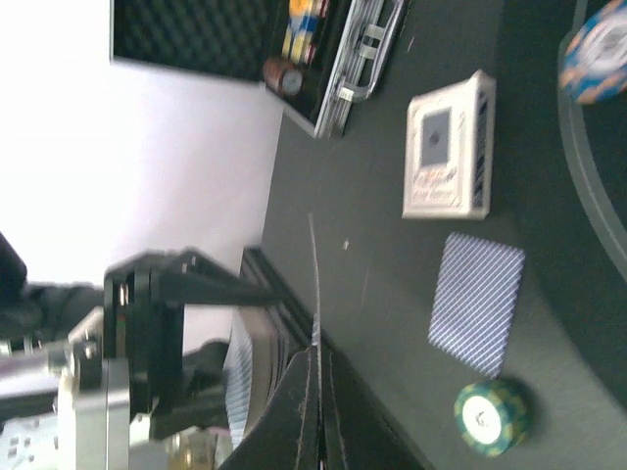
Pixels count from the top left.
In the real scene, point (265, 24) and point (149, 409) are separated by 51 cm, point to point.
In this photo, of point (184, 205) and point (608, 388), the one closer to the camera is point (608, 388).
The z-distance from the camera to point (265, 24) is 54 cm.
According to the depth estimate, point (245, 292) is 24 cm from the camera.
